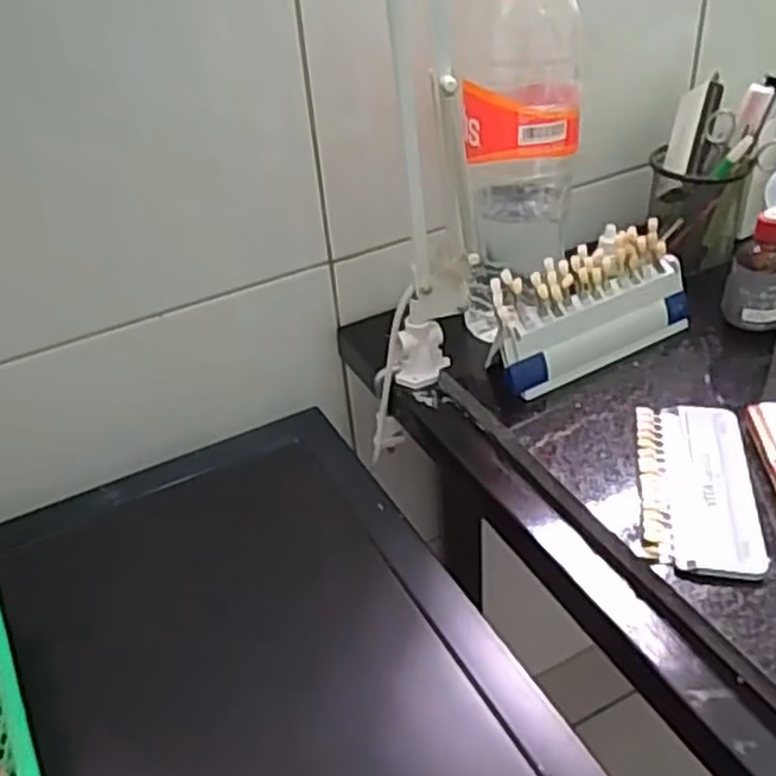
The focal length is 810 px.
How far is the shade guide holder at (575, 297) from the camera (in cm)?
60.9
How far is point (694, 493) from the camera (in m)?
0.498
